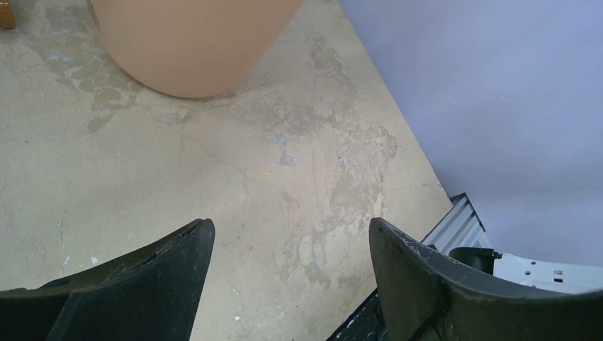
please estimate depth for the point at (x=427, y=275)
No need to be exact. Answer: The depth is 3 inches.
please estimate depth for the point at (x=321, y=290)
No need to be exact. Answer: The depth is 17 inches.
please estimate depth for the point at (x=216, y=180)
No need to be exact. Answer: The depth is 16 inches.
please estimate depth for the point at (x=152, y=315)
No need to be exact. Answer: The depth is 3 inches.
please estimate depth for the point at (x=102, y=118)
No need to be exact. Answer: The depth is 14 inches.
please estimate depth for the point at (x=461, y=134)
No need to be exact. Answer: The depth is 26 inches.
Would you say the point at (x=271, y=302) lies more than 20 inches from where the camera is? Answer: Nope.
